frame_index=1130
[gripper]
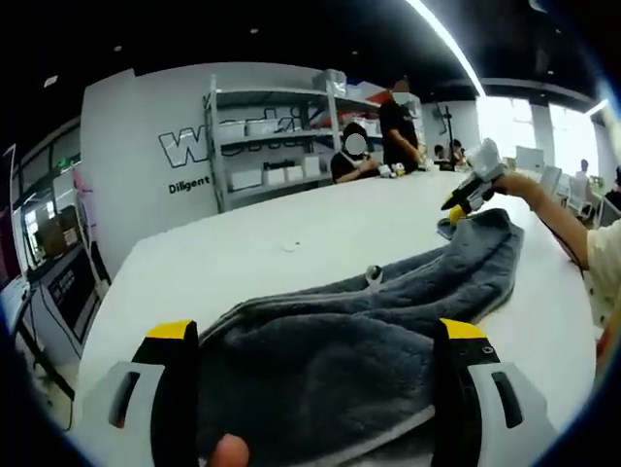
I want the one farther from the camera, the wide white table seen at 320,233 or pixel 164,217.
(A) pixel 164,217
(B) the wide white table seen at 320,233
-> (A)
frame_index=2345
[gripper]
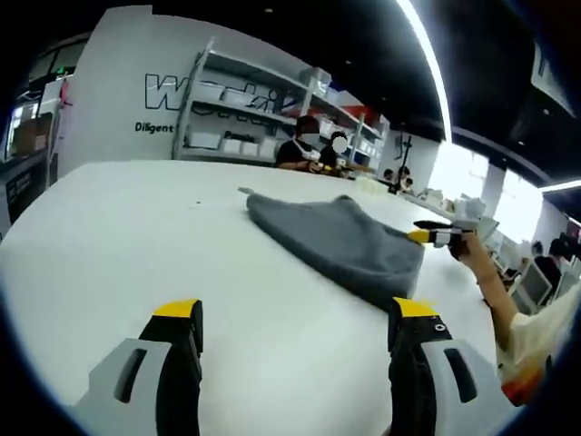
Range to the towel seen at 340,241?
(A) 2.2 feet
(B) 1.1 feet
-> (B)
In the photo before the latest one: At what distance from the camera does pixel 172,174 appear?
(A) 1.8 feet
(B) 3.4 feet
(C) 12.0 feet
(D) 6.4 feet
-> (D)
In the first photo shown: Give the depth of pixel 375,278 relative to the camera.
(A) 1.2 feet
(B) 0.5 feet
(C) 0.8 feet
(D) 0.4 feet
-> (C)
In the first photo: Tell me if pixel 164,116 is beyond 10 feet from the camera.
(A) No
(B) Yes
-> (A)
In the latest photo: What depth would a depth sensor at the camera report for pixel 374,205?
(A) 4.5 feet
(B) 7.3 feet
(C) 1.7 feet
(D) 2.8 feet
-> (D)
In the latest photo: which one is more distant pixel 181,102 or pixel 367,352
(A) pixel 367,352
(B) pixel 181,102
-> (B)
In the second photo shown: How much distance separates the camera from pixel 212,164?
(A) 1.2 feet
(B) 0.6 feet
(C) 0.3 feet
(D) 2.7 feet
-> (D)
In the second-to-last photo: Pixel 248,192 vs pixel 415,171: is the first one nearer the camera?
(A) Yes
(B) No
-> (B)
